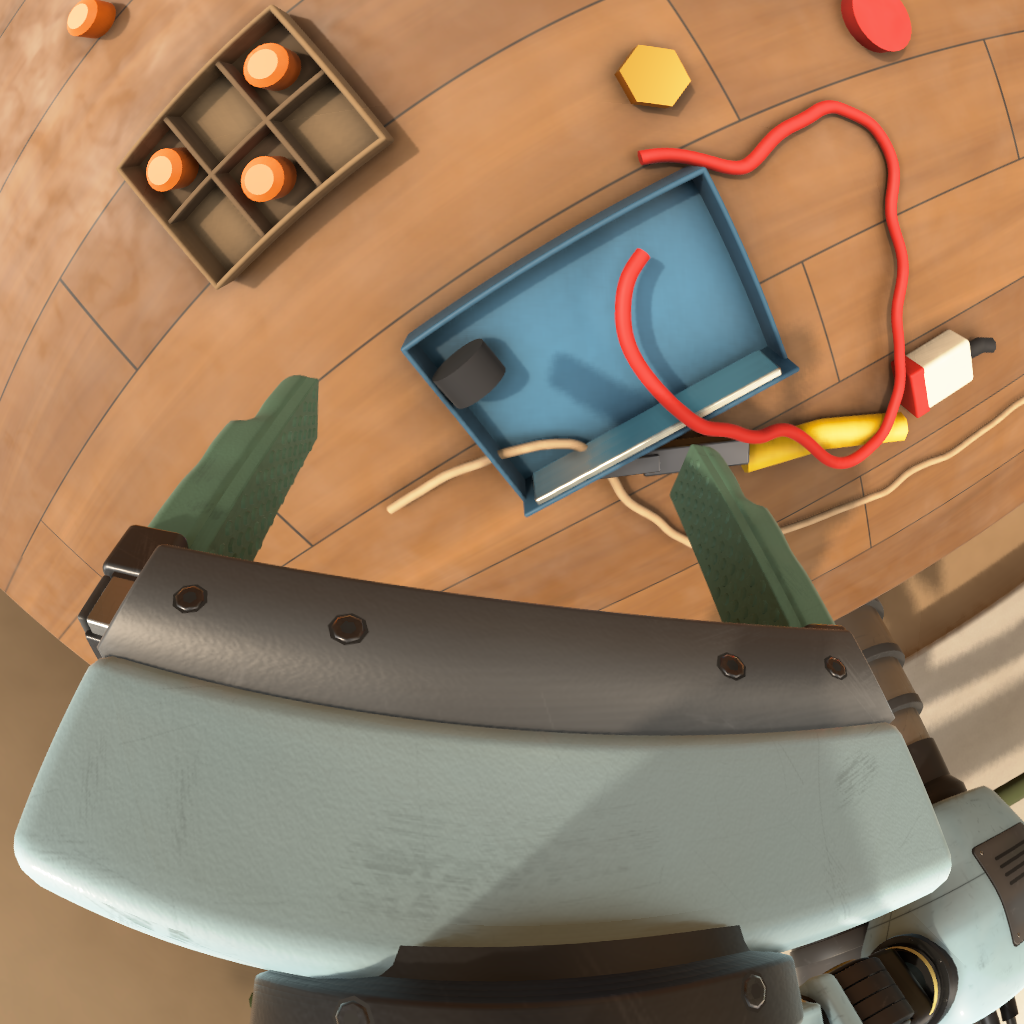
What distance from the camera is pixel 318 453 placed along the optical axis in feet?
1.06

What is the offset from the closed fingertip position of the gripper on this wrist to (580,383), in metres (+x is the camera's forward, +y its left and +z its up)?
(0.145, -0.041, 0.052)

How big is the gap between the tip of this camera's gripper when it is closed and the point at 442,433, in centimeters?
17.3

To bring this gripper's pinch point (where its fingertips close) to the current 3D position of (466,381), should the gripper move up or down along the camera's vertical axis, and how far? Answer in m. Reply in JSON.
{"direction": "up", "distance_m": 0.044}

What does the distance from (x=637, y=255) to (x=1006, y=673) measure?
1.68 meters

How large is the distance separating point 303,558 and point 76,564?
0.839 ft

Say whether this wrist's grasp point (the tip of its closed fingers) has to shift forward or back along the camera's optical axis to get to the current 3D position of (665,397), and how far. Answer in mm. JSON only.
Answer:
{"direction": "forward", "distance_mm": 104}

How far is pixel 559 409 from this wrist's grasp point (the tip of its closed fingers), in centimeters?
16.2

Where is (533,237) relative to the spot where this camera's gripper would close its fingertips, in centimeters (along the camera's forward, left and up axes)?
(9.7, -1.3, 12.1)

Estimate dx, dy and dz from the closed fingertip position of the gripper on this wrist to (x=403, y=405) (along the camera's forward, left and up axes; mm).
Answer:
(154, 63, 42)

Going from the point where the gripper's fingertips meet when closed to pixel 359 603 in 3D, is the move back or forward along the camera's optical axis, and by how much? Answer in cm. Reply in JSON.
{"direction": "back", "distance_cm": 8.9}

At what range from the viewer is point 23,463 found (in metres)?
0.31

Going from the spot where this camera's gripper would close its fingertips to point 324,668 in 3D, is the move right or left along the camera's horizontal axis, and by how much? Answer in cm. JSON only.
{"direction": "left", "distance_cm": 1.9}

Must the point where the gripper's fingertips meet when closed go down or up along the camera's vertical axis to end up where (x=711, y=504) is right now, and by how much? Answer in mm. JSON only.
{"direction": "down", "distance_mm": 20}

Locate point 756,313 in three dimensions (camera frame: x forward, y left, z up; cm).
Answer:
(26.5, -14.0, 11.4)

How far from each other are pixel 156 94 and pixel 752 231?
34.2cm

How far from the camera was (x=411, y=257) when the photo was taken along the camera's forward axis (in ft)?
0.83

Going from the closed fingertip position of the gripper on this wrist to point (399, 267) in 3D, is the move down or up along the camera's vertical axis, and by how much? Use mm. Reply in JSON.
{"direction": "up", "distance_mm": 108}

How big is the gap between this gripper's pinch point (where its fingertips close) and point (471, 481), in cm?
19.0

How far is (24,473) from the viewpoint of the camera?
0.32m
